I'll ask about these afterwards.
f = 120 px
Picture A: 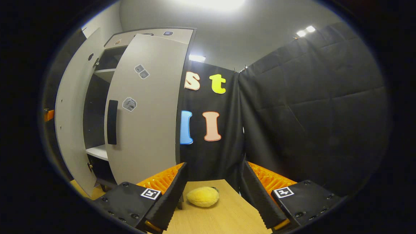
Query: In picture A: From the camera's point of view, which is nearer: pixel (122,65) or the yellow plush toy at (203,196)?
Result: pixel (122,65)
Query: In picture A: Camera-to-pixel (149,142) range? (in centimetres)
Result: 37.7 cm
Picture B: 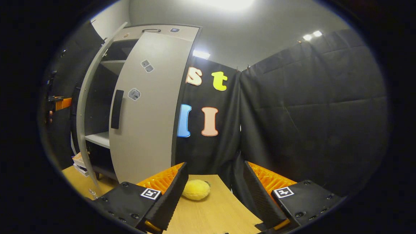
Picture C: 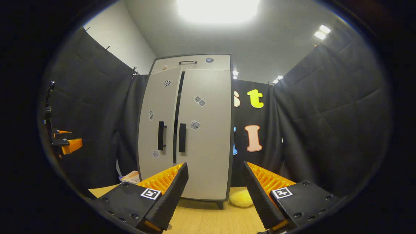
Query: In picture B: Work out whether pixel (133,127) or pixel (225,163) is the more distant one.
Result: pixel (225,163)
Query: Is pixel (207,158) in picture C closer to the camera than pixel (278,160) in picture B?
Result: yep
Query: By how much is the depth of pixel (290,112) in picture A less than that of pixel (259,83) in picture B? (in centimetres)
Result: 34.2 cm
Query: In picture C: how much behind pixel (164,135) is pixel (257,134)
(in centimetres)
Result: 55.7 cm
